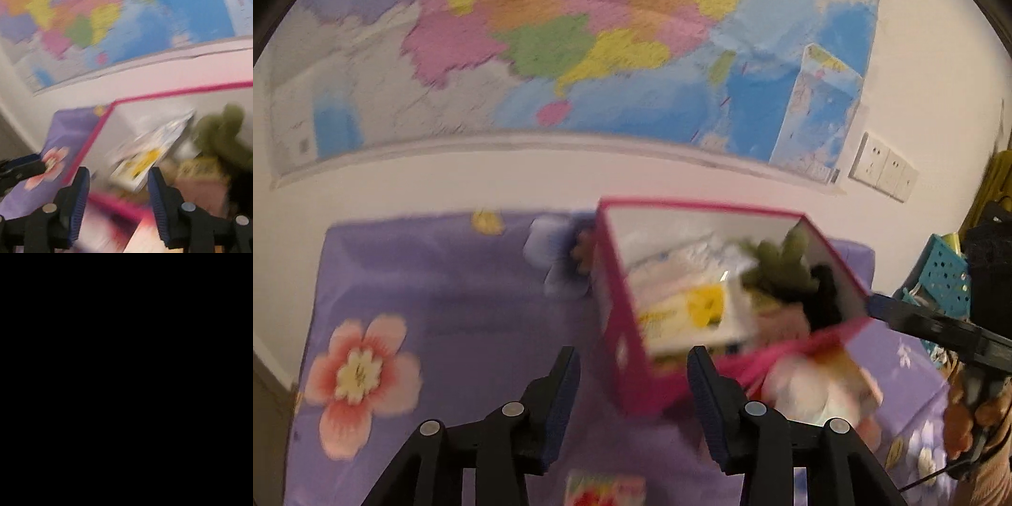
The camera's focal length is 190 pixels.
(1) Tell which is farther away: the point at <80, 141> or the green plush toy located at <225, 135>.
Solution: Of the two, the point at <80, 141> and the green plush toy located at <225, 135>, the farther is the point at <80, 141>.
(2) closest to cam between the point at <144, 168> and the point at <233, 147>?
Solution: Of the point at <144, 168> and the point at <233, 147>, the lower depth value goes to the point at <233, 147>.
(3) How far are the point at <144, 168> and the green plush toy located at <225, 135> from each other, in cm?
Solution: The actual distance between the point at <144, 168> and the green plush toy located at <225, 135> is close to 11.6 cm.
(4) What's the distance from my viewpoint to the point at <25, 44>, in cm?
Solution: From the look of it, the point at <25, 44> is 48.6 cm from the camera.
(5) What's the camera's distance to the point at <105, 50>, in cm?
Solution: Along the camera's viewing axis, the point at <105, 50> is 35.0 cm out.
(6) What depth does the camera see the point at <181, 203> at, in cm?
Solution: The image puts the point at <181, 203> at a depth of 8.4 cm.
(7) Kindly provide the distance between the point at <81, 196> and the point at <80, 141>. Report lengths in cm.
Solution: The segment joining the point at <81, 196> and the point at <80, 141> has a length of 44.1 cm.
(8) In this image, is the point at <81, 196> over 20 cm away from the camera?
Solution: no
